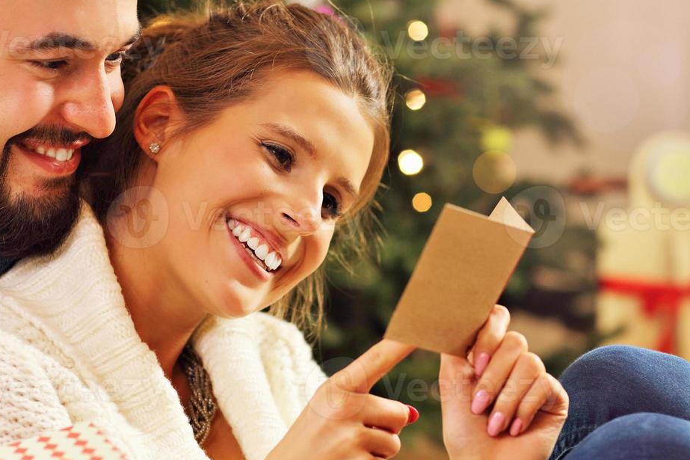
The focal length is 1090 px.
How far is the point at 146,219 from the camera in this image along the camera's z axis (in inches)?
46.4

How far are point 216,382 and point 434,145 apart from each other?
0.99 meters

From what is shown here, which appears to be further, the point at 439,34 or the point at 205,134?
the point at 439,34

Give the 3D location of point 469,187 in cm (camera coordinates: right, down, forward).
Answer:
(25, -8, 216)

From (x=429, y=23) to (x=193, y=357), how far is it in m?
1.15

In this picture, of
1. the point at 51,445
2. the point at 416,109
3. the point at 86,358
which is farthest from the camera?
the point at 416,109

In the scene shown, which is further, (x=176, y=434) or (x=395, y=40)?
(x=395, y=40)

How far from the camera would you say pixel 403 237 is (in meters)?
2.07

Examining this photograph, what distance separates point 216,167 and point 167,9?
2.37 ft

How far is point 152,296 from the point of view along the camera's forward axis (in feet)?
3.89

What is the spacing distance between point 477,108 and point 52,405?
1294 millimetres

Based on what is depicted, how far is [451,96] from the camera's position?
2.13 metres

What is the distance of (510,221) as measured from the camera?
0.86m

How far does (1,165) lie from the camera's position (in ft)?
3.59

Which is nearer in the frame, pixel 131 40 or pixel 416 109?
pixel 131 40

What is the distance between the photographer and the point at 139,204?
1193 millimetres

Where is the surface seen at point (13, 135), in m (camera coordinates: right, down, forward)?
(-0.33, -0.09, 1.08)

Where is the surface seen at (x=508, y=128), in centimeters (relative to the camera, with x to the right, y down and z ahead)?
(36, -22, 237)

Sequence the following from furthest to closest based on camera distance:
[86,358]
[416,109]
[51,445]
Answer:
1. [416,109]
2. [86,358]
3. [51,445]

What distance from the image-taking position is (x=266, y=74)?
118 cm

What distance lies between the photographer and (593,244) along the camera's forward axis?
7.62ft

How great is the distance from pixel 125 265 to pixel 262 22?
0.32 meters

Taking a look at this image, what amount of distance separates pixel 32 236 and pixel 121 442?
23cm
